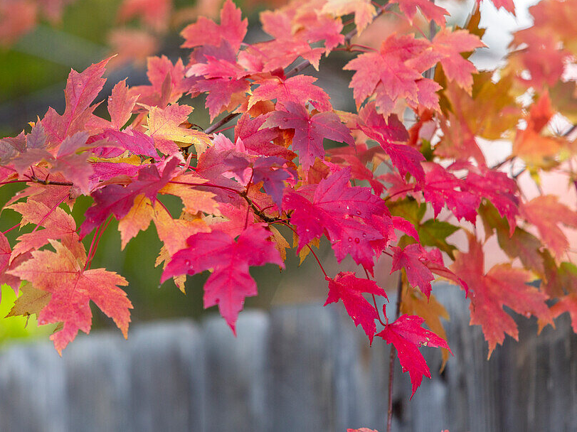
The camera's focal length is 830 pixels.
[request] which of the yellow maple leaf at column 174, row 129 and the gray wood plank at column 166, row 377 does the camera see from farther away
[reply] My answer is the gray wood plank.
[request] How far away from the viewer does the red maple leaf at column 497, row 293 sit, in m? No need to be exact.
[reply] The red maple leaf at column 497, row 293 sits about 0.89m away.
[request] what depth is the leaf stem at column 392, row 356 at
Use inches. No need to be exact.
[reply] Looks like 34in.
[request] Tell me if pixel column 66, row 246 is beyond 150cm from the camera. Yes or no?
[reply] no
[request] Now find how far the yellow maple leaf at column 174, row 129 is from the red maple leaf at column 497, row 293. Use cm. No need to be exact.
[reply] About 40cm apart.
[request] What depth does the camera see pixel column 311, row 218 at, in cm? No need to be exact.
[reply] The camera is 71cm from pixel column 311, row 218.
